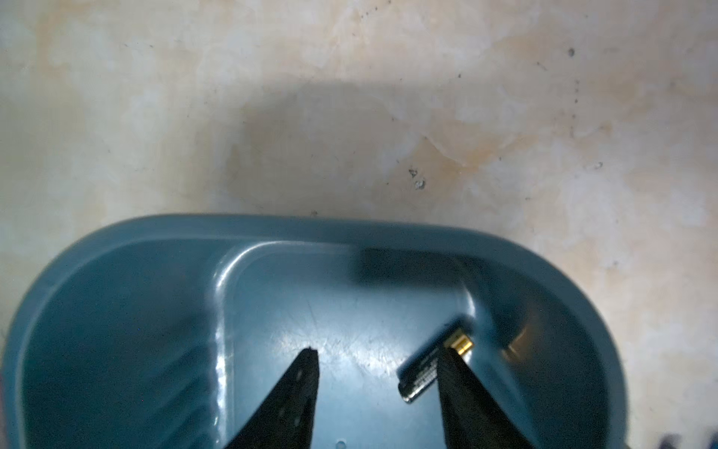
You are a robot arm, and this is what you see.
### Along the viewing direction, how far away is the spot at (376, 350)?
That's 0.130 m.

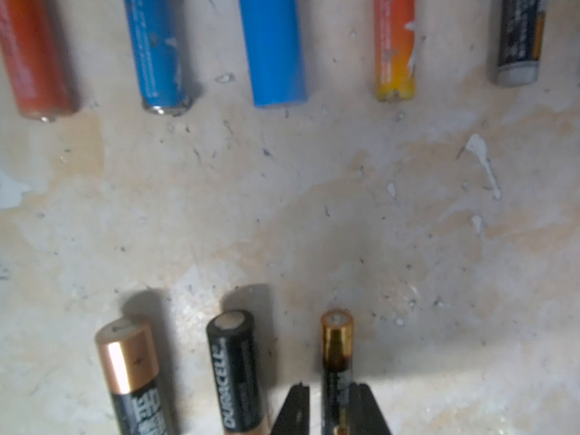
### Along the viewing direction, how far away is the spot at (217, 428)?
That's 0.109 m.

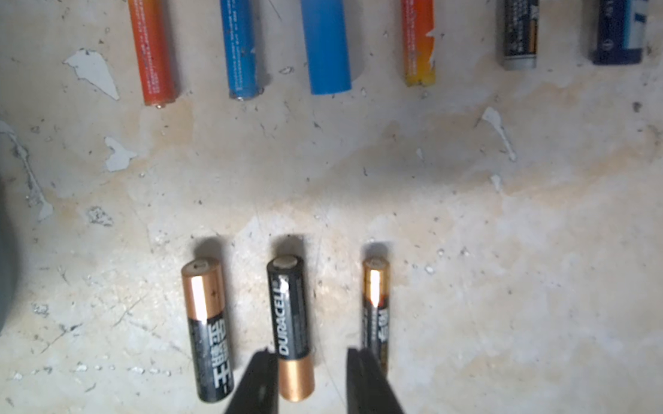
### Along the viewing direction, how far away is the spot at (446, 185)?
That's 0.151 m.

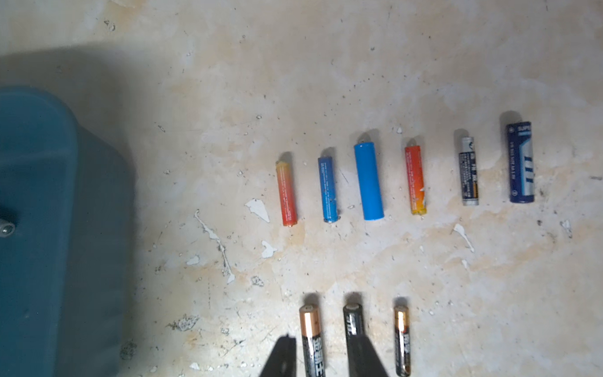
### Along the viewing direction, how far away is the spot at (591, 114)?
That's 0.187 m.

